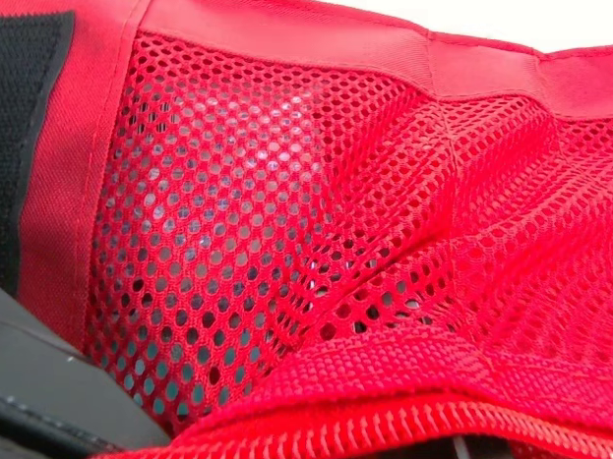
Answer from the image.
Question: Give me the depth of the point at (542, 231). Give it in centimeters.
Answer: 10.3 cm.

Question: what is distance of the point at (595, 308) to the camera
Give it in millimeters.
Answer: 99 mm.

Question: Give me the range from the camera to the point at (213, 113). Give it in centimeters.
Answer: 10.2 cm.

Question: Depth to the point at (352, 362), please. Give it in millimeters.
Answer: 64 mm.

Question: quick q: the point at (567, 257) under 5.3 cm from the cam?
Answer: No.

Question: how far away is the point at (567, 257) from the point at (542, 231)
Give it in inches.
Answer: 0.4 in.

